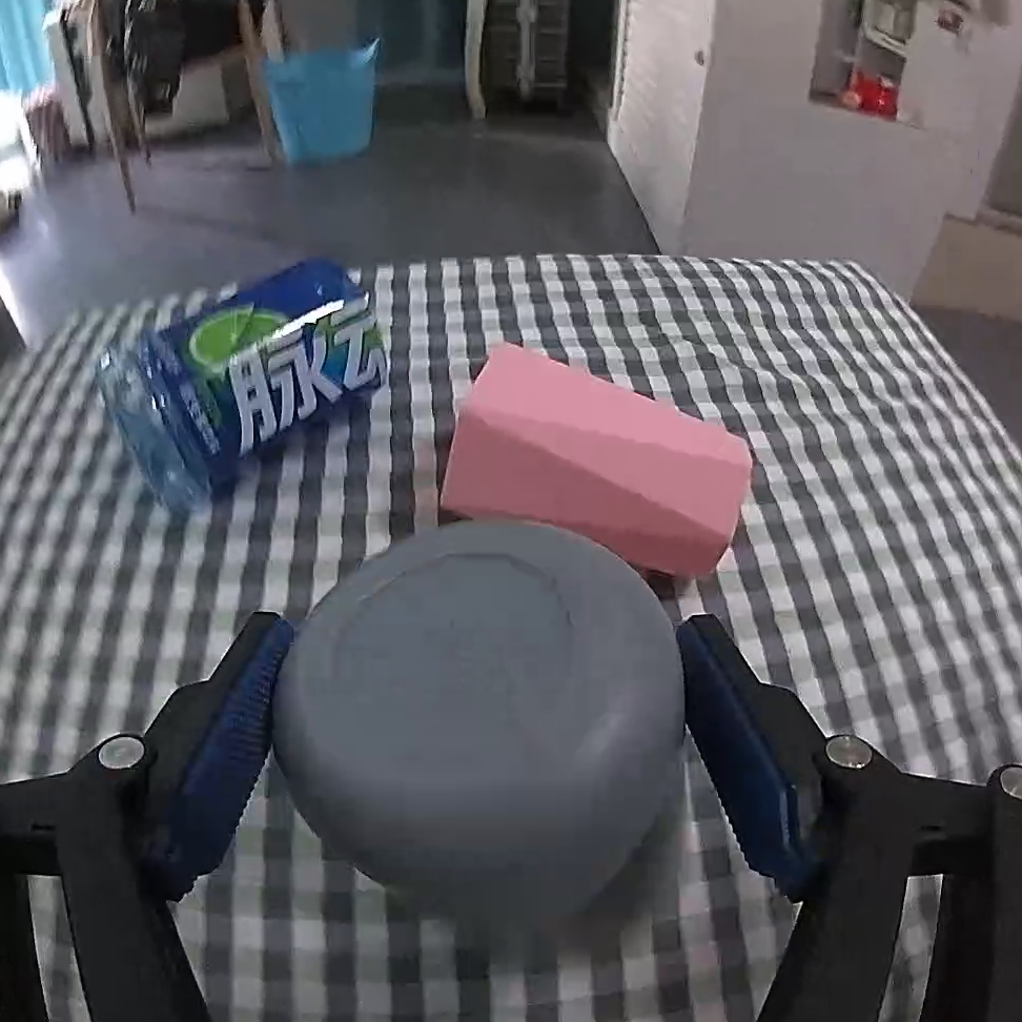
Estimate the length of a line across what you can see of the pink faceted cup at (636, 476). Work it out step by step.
Actual size ~ 9.7 cm
Endpoints: (457, 421), (740, 508)
Size in pixels = sqrt((740 - 457)**2 + (508 - 421)**2) = 296 px
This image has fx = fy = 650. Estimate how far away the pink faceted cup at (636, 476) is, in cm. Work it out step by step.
Depth = focal length * actual size / size in pixels = 650 * 9.7 / 296 = 21.3 cm
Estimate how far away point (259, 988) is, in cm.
13.3
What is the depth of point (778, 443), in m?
0.279
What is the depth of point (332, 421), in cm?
28.9
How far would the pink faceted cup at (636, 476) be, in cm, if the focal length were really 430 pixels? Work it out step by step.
Depth = focal length * actual size / size in pixels = 430 * 9.7 / 296 = 14.1 cm
